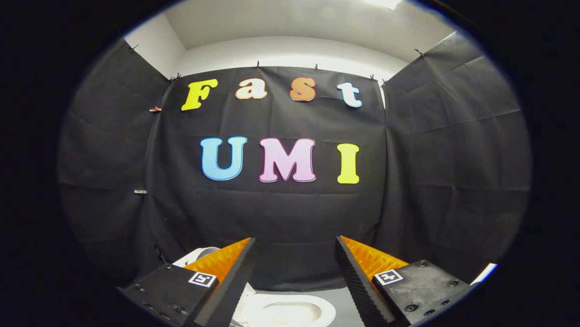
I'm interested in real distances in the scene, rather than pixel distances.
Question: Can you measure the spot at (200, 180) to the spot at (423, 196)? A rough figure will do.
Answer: approx. 1.44 meters

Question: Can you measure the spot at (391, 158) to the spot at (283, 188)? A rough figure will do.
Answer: approx. 0.84 meters

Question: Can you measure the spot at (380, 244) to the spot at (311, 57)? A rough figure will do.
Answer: approx. 1.97 meters

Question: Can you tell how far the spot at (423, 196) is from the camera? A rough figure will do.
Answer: approx. 0.74 meters

